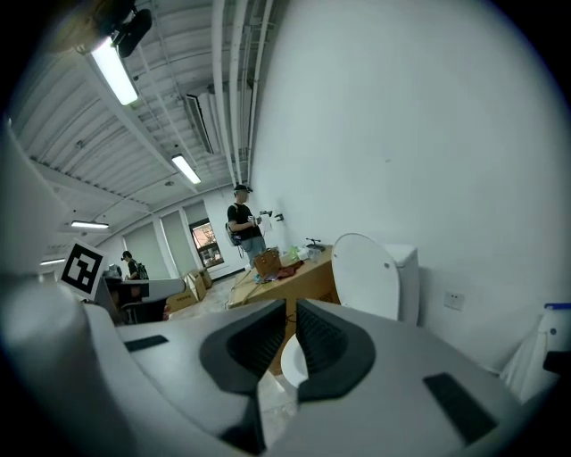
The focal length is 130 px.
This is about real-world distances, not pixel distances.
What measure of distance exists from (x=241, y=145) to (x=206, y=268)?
3.427 meters

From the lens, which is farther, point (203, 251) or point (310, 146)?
point (203, 251)

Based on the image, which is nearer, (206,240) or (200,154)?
(200,154)

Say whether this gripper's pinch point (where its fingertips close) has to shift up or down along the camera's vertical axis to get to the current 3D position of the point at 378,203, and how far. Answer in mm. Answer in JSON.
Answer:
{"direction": "up", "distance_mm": 184}

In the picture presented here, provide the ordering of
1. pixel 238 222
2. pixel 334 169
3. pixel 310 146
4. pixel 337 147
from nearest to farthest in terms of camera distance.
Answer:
pixel 337 147 < pixel 334 169 < pixel 310 146 < pixel 238 222

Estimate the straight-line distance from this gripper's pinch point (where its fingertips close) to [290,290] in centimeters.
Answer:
65.0

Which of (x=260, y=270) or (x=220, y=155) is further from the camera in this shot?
(x=220, y=155)

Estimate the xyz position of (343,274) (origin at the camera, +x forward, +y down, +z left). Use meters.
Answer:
(0.593, 0.204, -0.268)

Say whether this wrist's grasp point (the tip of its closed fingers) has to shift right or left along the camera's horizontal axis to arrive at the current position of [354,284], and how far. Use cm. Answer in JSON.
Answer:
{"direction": "right", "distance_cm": 30.3}

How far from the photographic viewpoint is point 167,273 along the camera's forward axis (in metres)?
3.404

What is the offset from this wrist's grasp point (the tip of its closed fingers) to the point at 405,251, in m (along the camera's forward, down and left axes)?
(0.250, 0.012, -0.395)

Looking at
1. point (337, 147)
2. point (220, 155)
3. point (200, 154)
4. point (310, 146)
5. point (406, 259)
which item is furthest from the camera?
point (220, 155)

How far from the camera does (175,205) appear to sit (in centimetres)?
356.1

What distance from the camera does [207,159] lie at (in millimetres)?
2571

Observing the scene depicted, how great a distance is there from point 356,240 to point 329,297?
471mm

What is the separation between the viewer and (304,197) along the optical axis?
1195 millimetres

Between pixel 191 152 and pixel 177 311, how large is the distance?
3.572 metres

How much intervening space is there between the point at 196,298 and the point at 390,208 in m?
3.728

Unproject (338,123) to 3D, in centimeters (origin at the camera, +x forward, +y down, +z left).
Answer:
(56.8, -56.2, -26.8)

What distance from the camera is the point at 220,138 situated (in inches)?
73.23

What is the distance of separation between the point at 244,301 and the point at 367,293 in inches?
22.34

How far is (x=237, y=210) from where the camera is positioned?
6.224 ft

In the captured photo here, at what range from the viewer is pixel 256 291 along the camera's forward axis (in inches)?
27.23

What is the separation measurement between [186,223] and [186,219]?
0.141m

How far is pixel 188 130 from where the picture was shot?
162.6 cm

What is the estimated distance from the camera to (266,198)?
2.594 meters

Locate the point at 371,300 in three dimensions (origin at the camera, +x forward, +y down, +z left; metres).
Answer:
(0.448, 0.273, -0.334)
